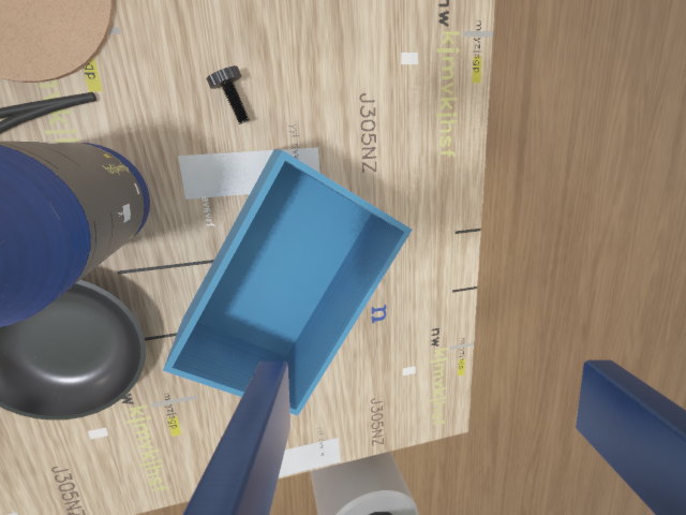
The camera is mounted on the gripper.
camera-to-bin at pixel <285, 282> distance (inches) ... 10.3
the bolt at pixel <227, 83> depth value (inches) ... 8.2
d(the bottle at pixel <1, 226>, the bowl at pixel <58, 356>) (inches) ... 6.7
